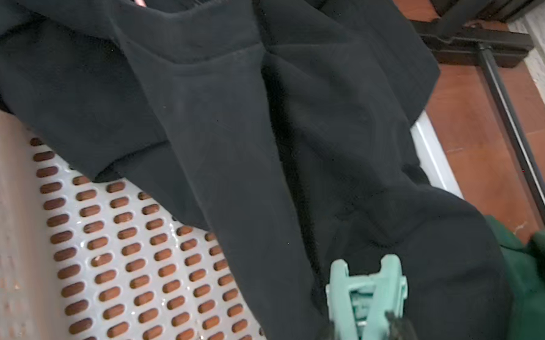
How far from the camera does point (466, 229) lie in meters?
0.237

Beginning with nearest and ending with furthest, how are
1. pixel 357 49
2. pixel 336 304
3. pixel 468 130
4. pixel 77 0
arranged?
1. pixel 336 304
2. pixel 77 0
3. pixel 357 49
4. pixel 468 130

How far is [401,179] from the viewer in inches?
9.55

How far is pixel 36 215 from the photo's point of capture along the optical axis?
269 millimetres

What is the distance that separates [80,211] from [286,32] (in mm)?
157

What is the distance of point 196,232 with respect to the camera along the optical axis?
29.5 cm

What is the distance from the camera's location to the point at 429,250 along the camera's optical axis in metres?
0.230

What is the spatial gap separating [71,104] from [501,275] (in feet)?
0.871

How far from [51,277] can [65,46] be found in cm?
11.8

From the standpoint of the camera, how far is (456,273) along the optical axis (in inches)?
8.97

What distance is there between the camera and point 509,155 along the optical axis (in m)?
0.451

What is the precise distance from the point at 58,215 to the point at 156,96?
0.111 meters

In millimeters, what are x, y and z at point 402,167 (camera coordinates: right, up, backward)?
(82, 1, -250)

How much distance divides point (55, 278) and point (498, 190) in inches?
15.81

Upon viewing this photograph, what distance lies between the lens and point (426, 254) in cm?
23.0

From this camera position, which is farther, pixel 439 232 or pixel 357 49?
pixel 357 49

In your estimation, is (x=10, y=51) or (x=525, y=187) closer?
(x=10, y=51)

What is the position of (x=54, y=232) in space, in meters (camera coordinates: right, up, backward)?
(-0.116, -0.030, -0.270)

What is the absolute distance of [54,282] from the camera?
0.861ft

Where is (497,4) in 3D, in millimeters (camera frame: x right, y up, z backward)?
(300, 206, -482)

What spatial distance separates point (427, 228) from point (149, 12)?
0.583 feet

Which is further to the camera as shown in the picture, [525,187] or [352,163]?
[525,187]

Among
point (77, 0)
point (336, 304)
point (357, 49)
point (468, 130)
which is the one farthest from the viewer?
point (468, 130)
